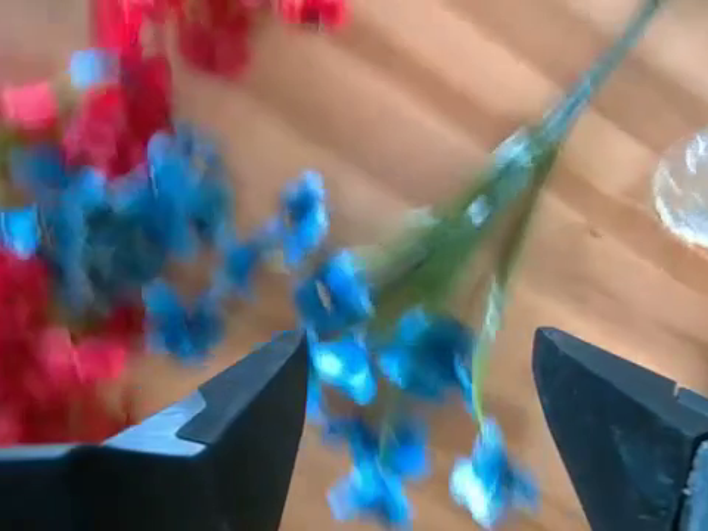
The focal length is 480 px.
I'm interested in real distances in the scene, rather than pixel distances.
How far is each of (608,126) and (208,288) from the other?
0.686 ft

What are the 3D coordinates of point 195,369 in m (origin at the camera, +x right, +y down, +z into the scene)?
(-0.078, 0.051, 0.242)

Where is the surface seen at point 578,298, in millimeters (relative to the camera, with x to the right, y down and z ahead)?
(115, 17, 236)

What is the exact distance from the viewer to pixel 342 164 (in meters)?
0.228

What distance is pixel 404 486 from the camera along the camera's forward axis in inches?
9.89

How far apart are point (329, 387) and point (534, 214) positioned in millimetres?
133

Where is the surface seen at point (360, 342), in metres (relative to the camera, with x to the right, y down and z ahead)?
(0.003, 0.033, 0.207)

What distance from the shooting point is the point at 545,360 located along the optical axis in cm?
9.8

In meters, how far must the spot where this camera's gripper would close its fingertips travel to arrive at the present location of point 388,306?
0.130

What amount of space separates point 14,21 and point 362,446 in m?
0.253

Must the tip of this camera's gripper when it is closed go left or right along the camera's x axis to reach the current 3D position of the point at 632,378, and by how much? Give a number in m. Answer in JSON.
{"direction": "right", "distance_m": 0.028}

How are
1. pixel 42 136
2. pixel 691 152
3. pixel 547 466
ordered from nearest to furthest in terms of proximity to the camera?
1. pixel 42 136
2. pixel 691 152
3. pixel 547 466

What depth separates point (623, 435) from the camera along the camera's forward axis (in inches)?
2.80

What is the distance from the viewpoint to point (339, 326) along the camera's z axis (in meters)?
0.215

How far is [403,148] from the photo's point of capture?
0.743 ft

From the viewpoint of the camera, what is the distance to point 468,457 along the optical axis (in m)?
0.249

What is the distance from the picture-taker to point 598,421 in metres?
0.078

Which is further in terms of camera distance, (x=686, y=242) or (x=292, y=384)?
(x=686, y=242)

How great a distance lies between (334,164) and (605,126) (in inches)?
5.23

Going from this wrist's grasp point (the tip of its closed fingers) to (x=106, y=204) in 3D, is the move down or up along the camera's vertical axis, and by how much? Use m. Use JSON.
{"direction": "up", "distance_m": 0.042}

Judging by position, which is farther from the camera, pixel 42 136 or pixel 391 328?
pixel 391 328

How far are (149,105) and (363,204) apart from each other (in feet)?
0.322

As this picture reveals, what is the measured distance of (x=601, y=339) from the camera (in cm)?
24.0

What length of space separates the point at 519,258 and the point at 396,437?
4.34 inches

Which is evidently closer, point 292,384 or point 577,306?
point 292,384

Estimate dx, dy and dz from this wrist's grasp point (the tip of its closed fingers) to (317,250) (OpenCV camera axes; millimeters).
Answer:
(-35, -26, 126)

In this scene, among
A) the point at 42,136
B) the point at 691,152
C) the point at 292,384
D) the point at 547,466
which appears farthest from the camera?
the point at 547,466
